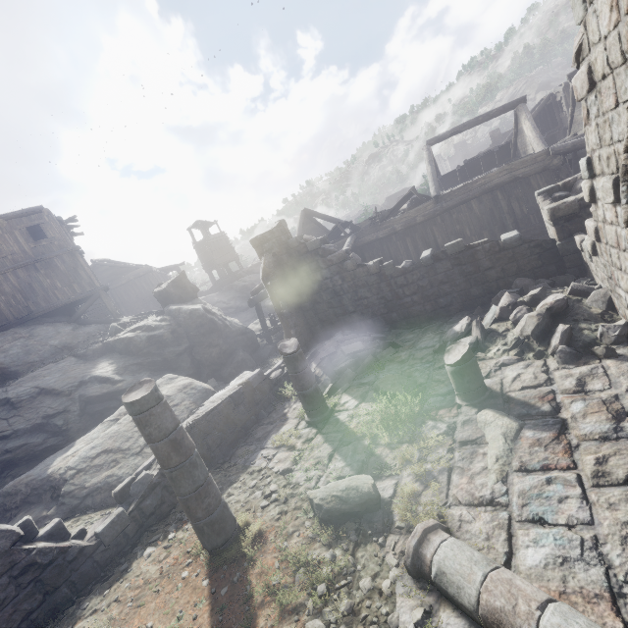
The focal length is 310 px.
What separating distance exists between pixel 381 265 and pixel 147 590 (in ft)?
34.3

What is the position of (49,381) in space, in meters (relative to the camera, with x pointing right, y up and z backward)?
(-11.07, -2.81, -13.15)

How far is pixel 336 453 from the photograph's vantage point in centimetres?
674

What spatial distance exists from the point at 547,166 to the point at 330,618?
16.7m

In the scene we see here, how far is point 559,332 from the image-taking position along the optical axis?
6414 millimetres

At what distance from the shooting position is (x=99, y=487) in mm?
8297

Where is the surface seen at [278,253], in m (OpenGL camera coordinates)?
(-1.46, 2.46, -12.80)

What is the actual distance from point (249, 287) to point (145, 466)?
28557 mm

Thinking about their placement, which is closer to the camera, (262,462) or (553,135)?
(262,462)

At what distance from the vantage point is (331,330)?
13359mm

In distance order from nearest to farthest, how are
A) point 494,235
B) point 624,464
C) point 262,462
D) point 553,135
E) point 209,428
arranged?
point 624,464, point 262,462, point 209,428, point 494,235, point 553,135

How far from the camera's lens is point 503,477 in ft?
14.8

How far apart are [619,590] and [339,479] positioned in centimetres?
392

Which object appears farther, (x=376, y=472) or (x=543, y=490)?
(x=376, y=472)

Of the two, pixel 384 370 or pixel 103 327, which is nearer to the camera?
pixel 384 370

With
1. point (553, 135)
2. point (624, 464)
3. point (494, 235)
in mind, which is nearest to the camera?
point (624, 464)

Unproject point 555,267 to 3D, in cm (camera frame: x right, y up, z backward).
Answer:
(716, 138, -929)

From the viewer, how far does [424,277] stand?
10992mm

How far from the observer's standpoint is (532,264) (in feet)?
31.2

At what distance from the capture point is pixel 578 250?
8.63m

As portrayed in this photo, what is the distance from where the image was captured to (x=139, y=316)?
20016 millimetres

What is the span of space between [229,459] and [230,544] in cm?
319

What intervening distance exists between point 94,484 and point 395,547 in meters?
8.16
